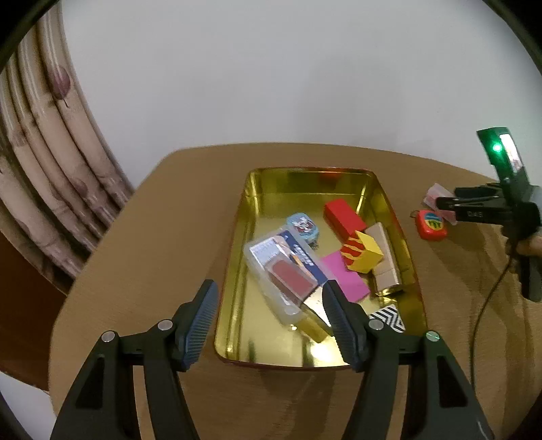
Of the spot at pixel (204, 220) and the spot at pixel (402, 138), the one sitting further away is the spot at pixel (402, 138).
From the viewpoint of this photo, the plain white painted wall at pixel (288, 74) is 33 cm away.
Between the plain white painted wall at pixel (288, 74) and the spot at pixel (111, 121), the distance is 52 cm.
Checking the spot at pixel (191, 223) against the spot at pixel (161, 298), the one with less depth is the spot at pixel (161, 298).
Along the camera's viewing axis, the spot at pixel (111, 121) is 43 cm out.
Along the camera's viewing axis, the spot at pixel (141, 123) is 44 cm out.
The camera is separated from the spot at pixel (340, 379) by 15 cm.
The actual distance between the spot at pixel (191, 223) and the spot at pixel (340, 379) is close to 29 cm.
